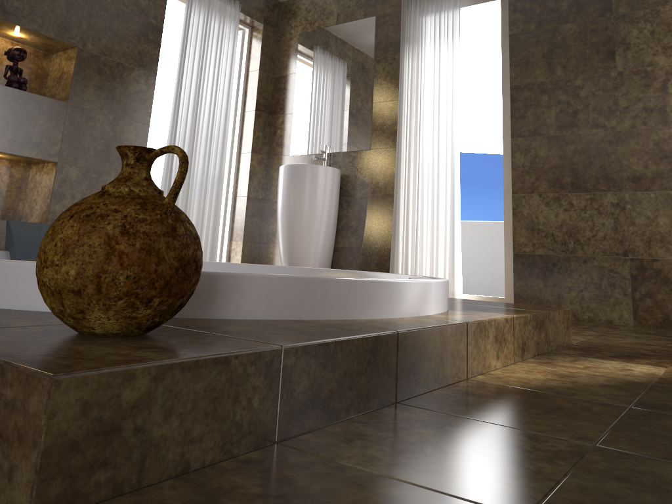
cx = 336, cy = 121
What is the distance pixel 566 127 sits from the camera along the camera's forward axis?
3.44 metres

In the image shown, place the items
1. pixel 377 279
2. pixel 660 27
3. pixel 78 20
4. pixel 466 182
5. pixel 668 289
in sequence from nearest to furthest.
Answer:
pixel 377 279, pixel 668 289, pixel 660 27, pixel 78 20, pixel 466 182

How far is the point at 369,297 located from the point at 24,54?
2.85 m

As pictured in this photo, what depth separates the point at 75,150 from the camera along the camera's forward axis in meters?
3.39

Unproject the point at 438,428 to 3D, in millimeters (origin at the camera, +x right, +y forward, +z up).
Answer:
(159, 879, -475)

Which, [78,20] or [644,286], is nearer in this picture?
[644,286]

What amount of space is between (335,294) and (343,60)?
136 inches

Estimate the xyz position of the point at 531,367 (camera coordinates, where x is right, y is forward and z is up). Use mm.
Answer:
(514, 1493, -648)

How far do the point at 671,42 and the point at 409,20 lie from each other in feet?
5.67

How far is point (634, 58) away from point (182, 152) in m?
3.21

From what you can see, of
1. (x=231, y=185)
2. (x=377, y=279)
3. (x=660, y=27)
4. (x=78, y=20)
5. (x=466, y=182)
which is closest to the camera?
(x=377, y=279)

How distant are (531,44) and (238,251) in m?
2.66

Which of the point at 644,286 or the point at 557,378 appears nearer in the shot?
the point at 557,378

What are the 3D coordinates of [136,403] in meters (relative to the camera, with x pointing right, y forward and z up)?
(-0.21, 0.60, -0.30)

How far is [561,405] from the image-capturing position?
1.08 m

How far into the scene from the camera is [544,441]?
33.2 inches

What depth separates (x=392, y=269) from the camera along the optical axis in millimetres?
3830

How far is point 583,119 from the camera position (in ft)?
11.2

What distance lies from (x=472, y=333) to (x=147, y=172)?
877 millimetres

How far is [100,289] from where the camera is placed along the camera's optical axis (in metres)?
0.73

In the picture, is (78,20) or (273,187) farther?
(273,187)

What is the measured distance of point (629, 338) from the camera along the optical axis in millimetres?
2362

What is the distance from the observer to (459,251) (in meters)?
3.64
